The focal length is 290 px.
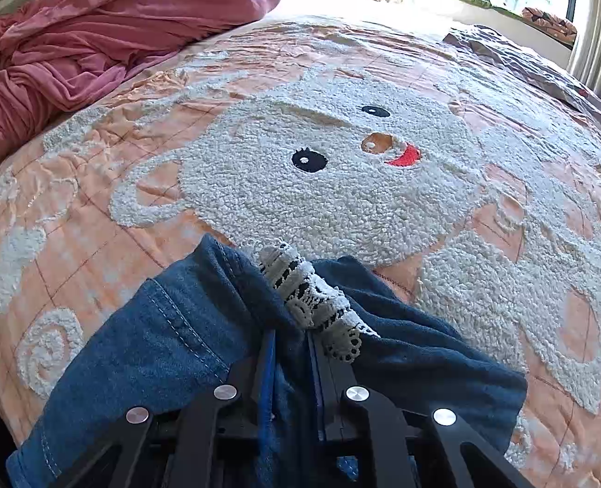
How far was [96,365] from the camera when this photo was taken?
0.306 feet

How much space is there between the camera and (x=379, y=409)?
65mm

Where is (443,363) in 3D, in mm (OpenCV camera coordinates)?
(58, 47, 98)

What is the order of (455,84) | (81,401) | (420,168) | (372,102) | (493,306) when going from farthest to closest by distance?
(455,84) → (372,102) → (420,168) → (493,306) → (81,401)

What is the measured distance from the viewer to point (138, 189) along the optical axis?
0.695ft

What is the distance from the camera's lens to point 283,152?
22.2 cm

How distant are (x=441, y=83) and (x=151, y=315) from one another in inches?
17.25

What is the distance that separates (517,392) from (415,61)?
0.498m

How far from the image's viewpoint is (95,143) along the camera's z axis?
0.279 m

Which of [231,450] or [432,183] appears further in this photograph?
[432,183]

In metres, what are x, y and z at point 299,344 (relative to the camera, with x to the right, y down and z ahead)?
(0.000, 0.039, 0.106)

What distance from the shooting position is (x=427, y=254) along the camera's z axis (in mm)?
157

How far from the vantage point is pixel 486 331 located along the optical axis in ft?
0.417

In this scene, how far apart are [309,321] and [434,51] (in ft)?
2.032

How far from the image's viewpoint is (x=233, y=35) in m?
0.577

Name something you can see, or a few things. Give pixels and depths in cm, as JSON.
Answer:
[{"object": "peach bedspread", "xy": [528, 194], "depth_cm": 19.1}]

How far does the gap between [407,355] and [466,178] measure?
0.536ft
